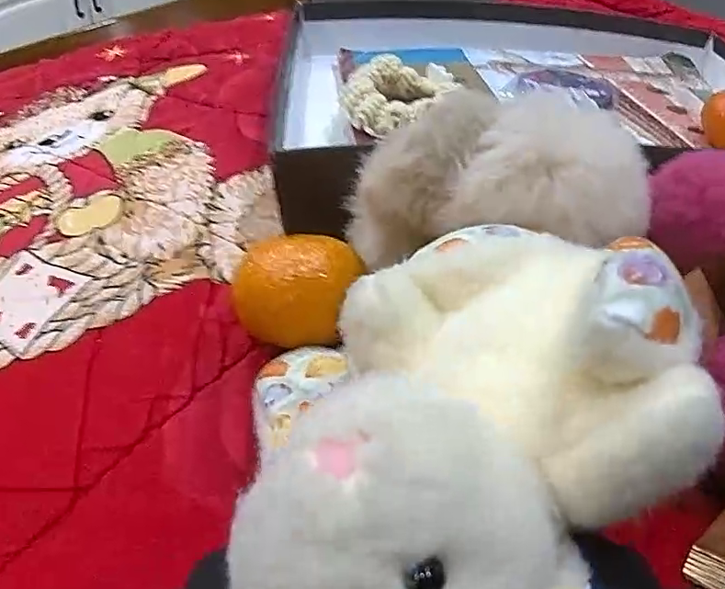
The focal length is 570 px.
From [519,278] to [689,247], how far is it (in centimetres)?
6.3

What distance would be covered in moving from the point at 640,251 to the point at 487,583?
0.194ft

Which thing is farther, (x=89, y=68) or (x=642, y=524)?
(x=89, y=68)

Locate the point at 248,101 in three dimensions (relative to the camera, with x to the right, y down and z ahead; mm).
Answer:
(-66, -109, 303)

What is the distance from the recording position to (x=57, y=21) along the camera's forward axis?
1364 millimetres

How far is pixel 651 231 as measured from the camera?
136 millimetres

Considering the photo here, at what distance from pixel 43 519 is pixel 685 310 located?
0.519 ft

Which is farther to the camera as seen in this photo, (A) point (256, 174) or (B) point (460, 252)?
(A) point (256, 174)

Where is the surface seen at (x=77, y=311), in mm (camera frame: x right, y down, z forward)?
(-102, 4, 183)

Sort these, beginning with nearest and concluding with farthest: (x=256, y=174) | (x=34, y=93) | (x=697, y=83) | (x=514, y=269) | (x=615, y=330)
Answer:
(x=615, y=330)
(x=514, y=269)
(x=256, y=174)
(x=697, y=83)
(x=34, y=93)

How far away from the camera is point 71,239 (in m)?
0.215

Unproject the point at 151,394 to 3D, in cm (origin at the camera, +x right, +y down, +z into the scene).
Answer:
(-6.3, 2.8, 15.6)

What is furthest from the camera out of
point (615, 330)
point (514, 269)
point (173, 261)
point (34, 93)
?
point (34, 93)

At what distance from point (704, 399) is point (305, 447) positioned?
0.195ft

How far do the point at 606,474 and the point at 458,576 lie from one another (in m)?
0.028

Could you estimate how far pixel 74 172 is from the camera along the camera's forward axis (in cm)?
26.0

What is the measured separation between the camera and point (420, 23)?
34.2 centimetres

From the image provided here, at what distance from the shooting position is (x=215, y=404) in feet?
0.503

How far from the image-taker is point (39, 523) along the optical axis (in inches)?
4.94

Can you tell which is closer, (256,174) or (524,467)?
(524,467)

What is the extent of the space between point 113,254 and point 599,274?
0.181 meters

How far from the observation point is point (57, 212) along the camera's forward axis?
0.760 ft

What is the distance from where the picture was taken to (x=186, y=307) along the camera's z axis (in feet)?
0.599
